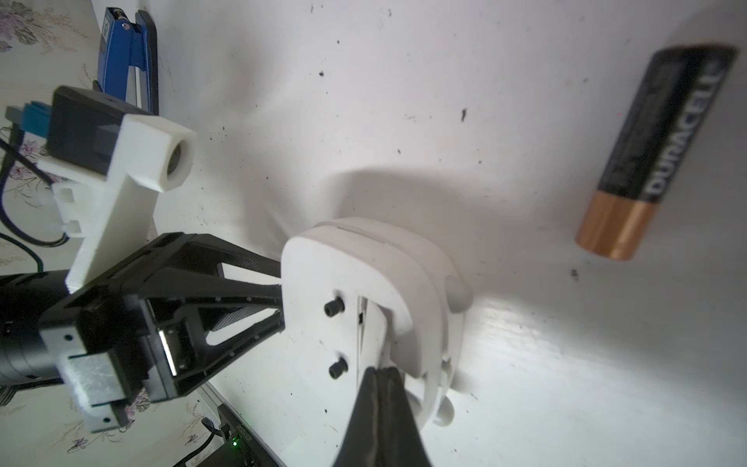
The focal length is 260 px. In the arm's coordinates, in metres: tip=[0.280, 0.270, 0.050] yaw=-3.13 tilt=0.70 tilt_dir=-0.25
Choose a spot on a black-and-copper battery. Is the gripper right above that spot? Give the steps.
Black-and-copper battery: at (686, 73)
Where the gripper would land: (436, 319)
Error right in the image ≈ 0.059 m
Error up in the image ≈ 0.091 m
Image right, in the arm's axes = (cos(yaw), sin(yaw)) = (cos(-3.13), sin(-3.13)) = (-1.000, -0.012)
Image up, in the arm's axes = (-sin(yaw), cos(yaw)) = (0.012, -1.000)
Move = error right · image right + error up · image up = 0.059 · (-1.000, -0.012) + 0.091 · (0.012, -1.000) = (-0.058, -0.092) m
New position = tip + move = (0.280, 0.270) + (-0.058, -0.092) = (0.222, 0.178) m
Distance to move = √((-0.058)² + (-0.092)²) = 0.109 m
Lined up (within 0.02 m)? 0.109 ≥ 0.02, so no
